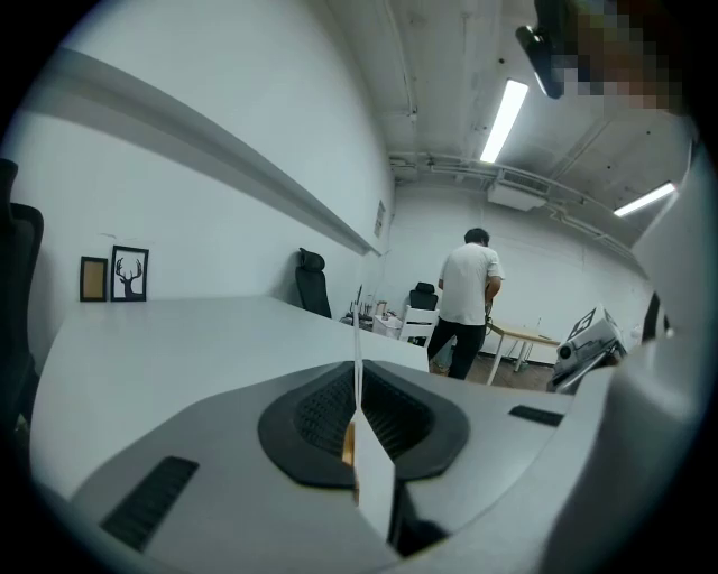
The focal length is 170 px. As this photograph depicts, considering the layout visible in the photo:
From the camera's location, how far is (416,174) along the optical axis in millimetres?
2535

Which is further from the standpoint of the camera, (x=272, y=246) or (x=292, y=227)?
(x=292, y=227)

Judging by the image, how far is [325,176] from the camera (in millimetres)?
1070

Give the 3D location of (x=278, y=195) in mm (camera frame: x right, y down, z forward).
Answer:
(-481, -547, 916)

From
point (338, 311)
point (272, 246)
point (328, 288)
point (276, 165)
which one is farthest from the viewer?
point (338, 311)

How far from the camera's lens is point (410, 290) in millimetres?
2893

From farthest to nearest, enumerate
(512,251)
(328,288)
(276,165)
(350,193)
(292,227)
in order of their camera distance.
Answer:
(512,251) > (328,288) > (350,193) > (292,227) > (276,165)

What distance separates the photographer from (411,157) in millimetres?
2152

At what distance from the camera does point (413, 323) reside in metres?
1.24

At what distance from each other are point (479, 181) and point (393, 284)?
2.52m

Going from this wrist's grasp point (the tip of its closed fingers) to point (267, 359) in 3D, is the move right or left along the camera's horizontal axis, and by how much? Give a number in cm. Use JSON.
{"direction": "left", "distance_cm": 24.0}

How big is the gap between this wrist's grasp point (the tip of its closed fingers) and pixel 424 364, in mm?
525

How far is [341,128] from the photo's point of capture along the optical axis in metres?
1.05

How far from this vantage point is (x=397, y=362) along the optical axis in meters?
0.52

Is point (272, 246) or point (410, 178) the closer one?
point (272, 246)

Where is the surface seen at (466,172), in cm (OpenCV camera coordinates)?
(170.9, -176.8, 209.7)

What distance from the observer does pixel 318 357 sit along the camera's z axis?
0.47m

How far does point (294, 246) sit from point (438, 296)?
244.9 cm

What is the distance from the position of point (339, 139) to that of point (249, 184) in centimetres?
81.9

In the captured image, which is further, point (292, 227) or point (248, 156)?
point (292, 227)

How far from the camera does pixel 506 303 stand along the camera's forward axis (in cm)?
233.2

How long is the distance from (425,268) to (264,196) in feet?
8.63

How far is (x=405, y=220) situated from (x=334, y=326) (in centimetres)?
273.7

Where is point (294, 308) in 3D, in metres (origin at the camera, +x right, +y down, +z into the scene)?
(-0.342, 0.133, 0.886)

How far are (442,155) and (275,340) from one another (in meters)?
2.78

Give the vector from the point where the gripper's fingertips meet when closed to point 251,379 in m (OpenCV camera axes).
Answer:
(-0.231, 0.149, 0.188)

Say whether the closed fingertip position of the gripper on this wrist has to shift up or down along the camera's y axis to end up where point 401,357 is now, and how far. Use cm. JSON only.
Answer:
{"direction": "down", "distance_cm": 20.7}
